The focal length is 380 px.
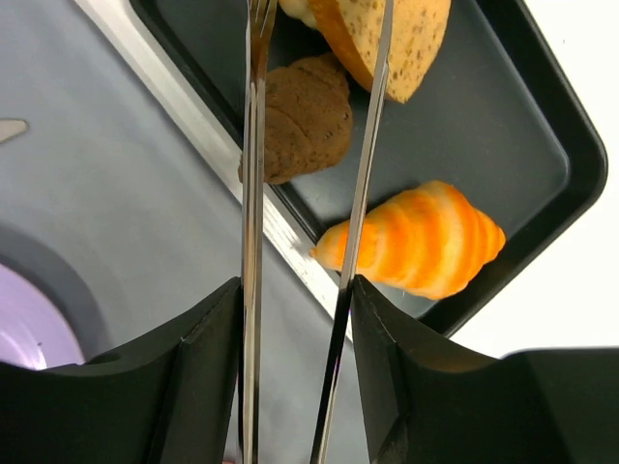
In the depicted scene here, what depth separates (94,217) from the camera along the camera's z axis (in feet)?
0.814

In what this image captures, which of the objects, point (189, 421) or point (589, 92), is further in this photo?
point (589, 92)

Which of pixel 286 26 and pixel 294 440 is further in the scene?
pixel 294 440

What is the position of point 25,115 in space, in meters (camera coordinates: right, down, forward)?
(-0.178, -0.074, 0.235)

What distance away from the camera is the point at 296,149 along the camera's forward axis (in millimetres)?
219

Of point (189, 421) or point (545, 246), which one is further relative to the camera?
point (545, 246)

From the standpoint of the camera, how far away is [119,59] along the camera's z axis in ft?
0.794

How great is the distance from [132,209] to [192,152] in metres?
0.055

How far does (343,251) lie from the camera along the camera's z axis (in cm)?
23.9

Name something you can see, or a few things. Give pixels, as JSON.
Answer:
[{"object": "bread", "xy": [397, 40]}]

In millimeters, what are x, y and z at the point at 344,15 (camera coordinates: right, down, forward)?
(19, -122, 211)

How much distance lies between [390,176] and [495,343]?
171 millimetres

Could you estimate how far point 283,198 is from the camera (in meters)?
0.257

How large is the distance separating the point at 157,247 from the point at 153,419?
8.27 inches

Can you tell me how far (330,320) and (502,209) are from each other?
0.560ft

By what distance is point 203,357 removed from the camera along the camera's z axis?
9.1 centimetres

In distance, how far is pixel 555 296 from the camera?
0.333 m

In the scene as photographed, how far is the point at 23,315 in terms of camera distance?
237 mm
